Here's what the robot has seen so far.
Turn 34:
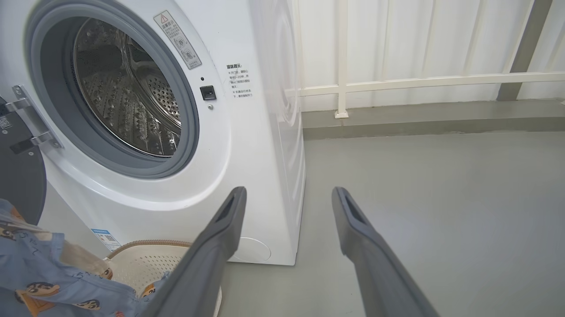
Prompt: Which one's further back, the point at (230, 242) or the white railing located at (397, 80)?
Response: Looking at the point at (230, 242) and the white railing located at (397, 80), the one further back is the white railing located at (397, 80).

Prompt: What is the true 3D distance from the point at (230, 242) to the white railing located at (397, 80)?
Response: Going straight from the point at (230, 242) to the white railing located at (397, 80) covers 47.6 in.

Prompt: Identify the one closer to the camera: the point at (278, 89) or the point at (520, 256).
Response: Out of the point at (278, 89) and the point at (520, 256), closest to the camera is the point at (278, 89).

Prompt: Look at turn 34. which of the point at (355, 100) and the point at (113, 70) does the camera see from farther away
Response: Of the point at (355, 100) and the point at (113, 70), the camera is farther from the point at (355, 100).

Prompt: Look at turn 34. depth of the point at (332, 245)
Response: From the look of it, the point at (332, 245) is 24.2 in from the camera.

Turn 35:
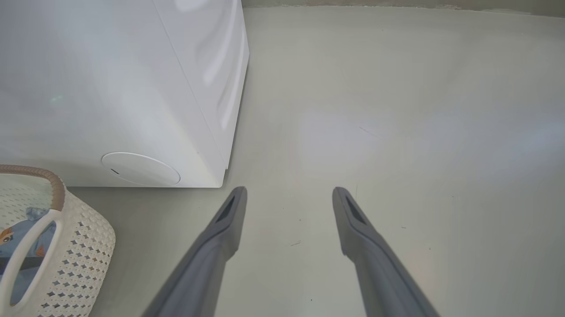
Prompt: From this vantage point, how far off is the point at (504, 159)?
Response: The point at (504, 159) lies at roughly 15.9 in from the camera.

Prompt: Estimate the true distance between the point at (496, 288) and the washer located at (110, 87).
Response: The washer located at (110, 87) lies at a distance from the point at (496, 288) of about 21.0 in.

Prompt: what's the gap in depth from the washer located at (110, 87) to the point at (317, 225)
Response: With the washer located at (110, 87) set to zero depth, the point at (317, 225) sits at 6.2 in.

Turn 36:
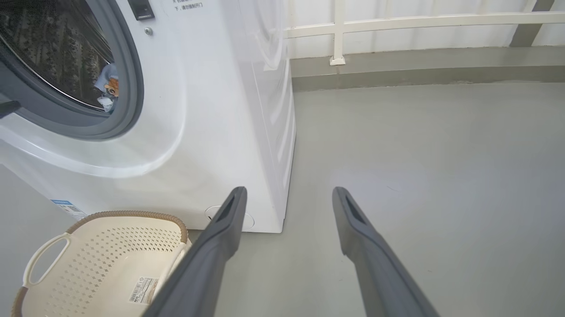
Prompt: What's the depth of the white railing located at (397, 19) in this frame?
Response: Relative to the camera, the white railing located at (397, 19) sits at a depth of 34.7 in.

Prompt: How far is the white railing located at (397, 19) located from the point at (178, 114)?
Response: In the real scene, the white railing located at (397, 19) and the point at (178, 114) are separated by 39.1 in, point to point.

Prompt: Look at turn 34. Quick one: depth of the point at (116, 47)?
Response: The estimated depth of the point at (116, 47) from the camera is 23.0 in.

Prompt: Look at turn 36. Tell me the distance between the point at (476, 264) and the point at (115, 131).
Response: The Euclidean distance from the point at (476, 264) to the point at (115, 131) measures 28.0 in.

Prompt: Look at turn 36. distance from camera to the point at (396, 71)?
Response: The point at (396, 71) sits 35.8 in from the camera.

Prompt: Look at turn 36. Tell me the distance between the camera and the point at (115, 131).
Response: The camera sees the point at (115, 131) at a depth of 14.0 in.

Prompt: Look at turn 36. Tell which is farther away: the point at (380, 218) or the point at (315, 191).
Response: Looking at the point at (380, 218) and the point at (315, 191), the one further back is the point at (315, 191).

